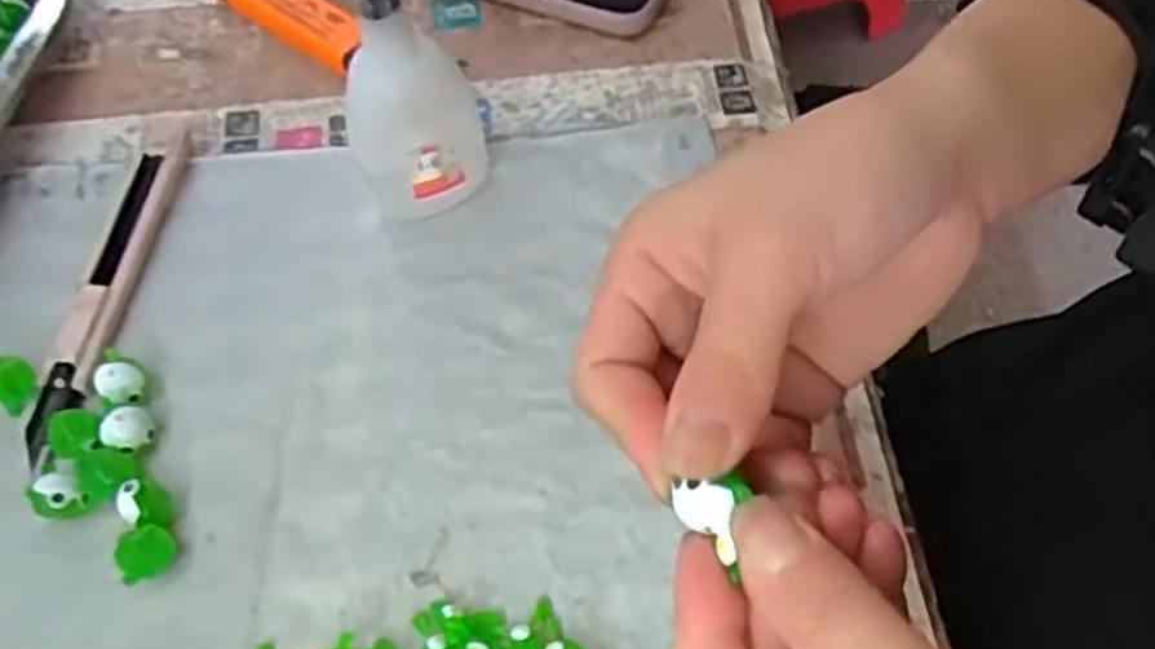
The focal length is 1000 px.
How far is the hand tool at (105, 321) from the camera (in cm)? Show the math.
Edge pixels: (177, 131), (28, 470)
Actual size across the line of sight ≈ 12.6 cm
Size in the image = √((177 − 28)² + (470 − 131)²) = 370 px
Depth = focal length × actual size / size in the image = 1000 × 12.6 / 370 = 34.1 cm
